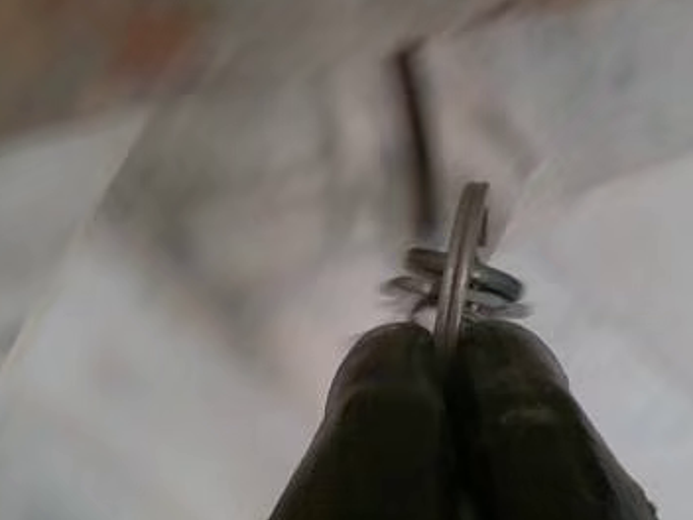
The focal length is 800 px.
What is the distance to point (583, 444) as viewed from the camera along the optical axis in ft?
0.215

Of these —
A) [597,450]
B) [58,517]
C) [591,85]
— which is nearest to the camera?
[597,450]

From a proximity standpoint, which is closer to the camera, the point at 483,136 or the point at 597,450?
the point at 597,450

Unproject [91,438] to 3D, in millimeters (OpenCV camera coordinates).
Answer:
(-207, 145, 642)

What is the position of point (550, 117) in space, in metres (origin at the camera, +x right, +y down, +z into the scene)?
(0.189, -0.132, 0.738)

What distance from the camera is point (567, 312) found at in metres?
0.675

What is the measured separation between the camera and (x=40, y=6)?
34.9 cm

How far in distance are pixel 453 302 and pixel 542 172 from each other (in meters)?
0.646

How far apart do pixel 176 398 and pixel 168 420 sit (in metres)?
0.018

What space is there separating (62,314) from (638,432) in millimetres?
495

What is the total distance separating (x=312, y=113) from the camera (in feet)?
2.336

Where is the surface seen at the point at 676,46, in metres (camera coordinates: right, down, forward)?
(0.335, -0.217, 0.805)

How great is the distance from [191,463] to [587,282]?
36.9 centimetres

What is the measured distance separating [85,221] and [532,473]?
671 mm

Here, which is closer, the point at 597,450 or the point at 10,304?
the point at 597,450

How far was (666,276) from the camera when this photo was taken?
2.289 ft

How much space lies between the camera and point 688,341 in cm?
67.9

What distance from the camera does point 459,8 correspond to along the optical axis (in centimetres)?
45.1

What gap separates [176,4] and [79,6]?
1.68 inches

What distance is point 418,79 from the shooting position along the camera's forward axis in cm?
56.3

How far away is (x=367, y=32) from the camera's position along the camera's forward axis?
446 millimetres

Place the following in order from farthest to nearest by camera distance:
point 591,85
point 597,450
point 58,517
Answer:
point 591,85 > point 58,517 > point 597,450

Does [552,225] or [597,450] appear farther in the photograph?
[552,225]
